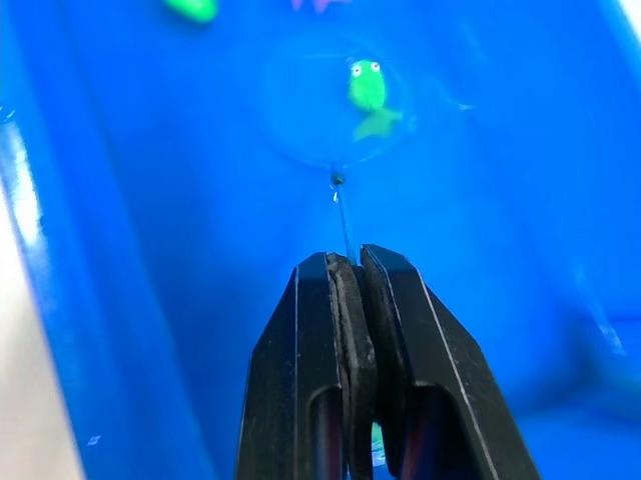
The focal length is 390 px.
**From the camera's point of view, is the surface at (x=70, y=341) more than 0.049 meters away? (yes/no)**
yes

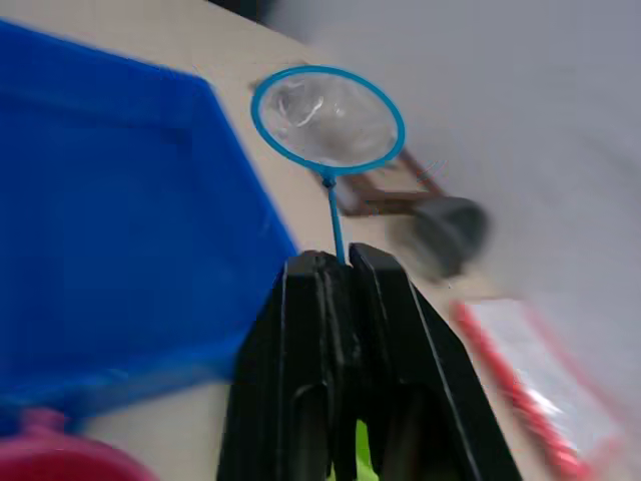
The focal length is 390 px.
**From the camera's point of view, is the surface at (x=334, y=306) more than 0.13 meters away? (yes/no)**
no

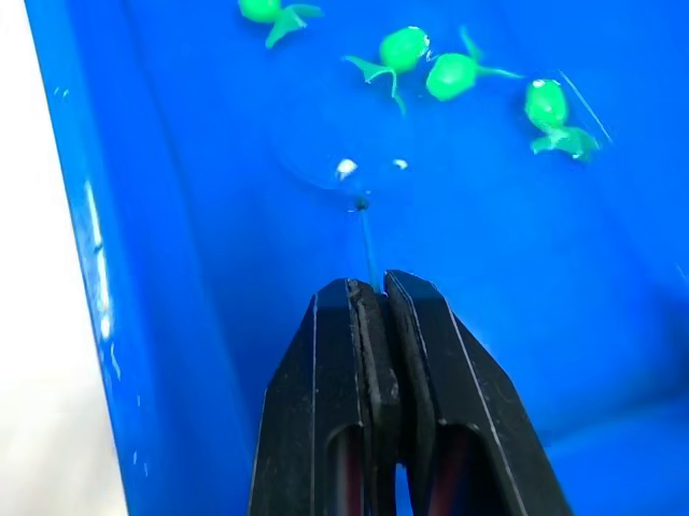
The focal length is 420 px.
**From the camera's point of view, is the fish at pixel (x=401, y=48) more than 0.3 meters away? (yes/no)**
no

